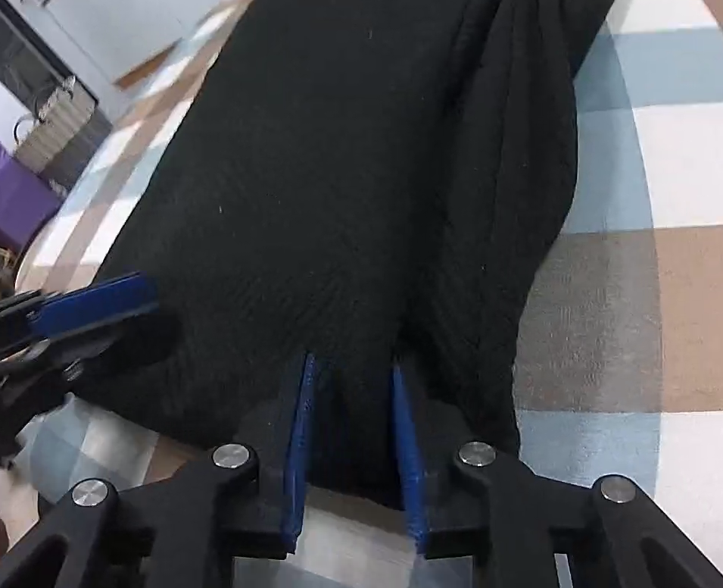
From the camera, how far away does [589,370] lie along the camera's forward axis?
131mm

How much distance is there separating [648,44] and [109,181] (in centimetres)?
45.5

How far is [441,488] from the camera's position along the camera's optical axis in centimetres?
7.9

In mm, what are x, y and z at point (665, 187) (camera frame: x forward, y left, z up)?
(145, -114, 37)

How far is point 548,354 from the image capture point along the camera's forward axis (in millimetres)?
140

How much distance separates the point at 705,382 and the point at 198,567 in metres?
0.14

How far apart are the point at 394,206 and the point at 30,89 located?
11.084 ft

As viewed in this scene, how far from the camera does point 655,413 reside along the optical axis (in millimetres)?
114

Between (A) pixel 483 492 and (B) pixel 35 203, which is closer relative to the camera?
(A) pixel 483 492

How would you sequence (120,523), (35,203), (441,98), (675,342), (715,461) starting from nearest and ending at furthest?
1. (120,523)
2. (715,461)
3. (675,342)
4. (441,98)
5. (35,203)

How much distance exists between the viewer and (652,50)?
0.584ft

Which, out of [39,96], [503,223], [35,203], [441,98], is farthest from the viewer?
[39,96]

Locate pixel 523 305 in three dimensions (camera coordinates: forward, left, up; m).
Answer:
(0.147, -0.053, -0.004)

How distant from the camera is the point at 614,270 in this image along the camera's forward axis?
5.60 inches

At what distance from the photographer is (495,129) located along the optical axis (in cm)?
16.7

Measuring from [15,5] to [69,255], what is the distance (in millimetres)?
2918

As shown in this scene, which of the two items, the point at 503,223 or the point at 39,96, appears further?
the point at 39,96

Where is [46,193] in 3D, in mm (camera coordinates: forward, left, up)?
(1344, 1101, 331)

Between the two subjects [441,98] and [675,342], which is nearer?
[675,342]

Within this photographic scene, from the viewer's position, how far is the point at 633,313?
132mm

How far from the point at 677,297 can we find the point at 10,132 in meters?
2.16

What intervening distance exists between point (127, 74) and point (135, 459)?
3.10 metres

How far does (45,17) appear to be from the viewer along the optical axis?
2080 millimetres
